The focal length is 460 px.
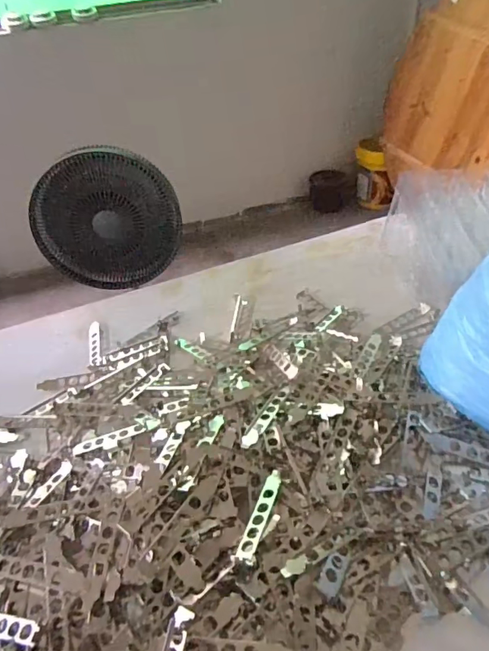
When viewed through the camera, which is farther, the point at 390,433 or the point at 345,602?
the point at 390,433

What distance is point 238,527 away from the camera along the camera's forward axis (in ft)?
1.577

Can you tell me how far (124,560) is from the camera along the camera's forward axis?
0.452m

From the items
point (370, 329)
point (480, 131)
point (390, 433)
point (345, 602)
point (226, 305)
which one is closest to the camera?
point (345, 602)

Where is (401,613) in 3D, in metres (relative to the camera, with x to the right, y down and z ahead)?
(0.144, 0.264, 0.426)

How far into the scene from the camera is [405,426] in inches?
22.46

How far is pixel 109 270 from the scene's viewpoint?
46.86 inches

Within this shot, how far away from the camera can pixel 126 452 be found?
1.936 ft

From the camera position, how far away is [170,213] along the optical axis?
1176 millimetres

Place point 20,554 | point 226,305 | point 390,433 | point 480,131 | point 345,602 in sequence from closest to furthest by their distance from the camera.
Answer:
point 345,602
point 20,554
point 390,433
point 226,305
point 480,131

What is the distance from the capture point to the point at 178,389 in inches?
25.89

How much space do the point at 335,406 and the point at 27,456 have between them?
0.400 metres

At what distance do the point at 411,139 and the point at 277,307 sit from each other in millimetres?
2133

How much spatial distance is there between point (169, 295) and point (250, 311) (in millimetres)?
168

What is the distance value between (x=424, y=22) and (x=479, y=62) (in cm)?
39.0

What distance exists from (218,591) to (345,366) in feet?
1.060

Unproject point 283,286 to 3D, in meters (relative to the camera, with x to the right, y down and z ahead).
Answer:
(0.073, -0.073, 0.863)

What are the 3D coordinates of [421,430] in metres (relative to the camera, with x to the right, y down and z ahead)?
(0.211, 0.125, 0.553)

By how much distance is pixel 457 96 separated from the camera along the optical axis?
2.232 meters

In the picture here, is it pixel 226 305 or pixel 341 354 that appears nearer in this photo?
pixel 341 354

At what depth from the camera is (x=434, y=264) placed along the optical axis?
0.778m

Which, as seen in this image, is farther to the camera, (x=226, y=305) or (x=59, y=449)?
(x=226, y=305)

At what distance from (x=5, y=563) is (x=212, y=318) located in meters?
0.479
